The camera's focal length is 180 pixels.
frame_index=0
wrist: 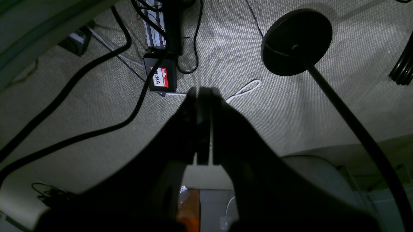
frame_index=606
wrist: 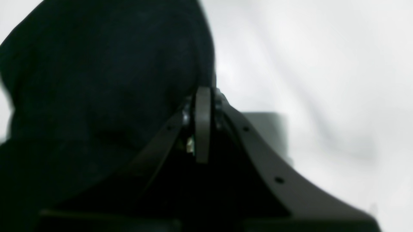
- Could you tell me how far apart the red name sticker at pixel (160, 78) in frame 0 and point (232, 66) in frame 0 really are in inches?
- 10 inches.
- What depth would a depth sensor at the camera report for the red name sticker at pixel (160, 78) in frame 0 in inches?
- 23 inches.
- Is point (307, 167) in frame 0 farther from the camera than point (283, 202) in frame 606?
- Yes.
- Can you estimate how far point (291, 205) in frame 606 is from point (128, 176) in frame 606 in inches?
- 2 inches.
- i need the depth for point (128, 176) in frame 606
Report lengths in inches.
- 2 inches.
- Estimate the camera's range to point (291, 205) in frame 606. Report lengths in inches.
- 2 inches.
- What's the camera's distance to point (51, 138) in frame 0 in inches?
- 39 inches.
